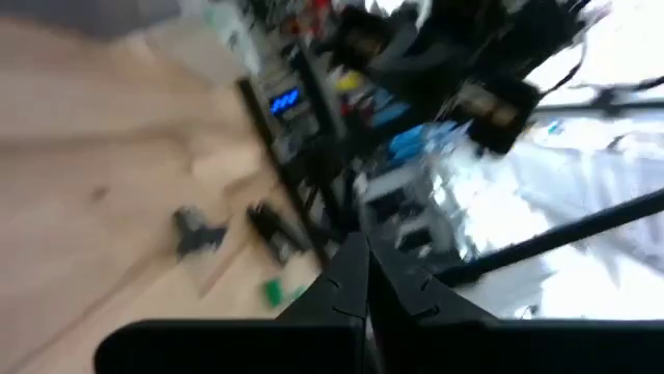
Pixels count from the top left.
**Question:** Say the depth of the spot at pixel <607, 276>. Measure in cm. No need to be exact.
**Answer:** 263

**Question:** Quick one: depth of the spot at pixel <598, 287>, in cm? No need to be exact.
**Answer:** 264

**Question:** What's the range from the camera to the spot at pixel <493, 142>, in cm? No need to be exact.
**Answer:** 26

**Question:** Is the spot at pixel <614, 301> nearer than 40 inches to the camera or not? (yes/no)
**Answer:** No

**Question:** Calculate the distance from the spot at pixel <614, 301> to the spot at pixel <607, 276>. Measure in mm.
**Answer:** 188

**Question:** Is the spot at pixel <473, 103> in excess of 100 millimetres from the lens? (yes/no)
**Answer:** Yes

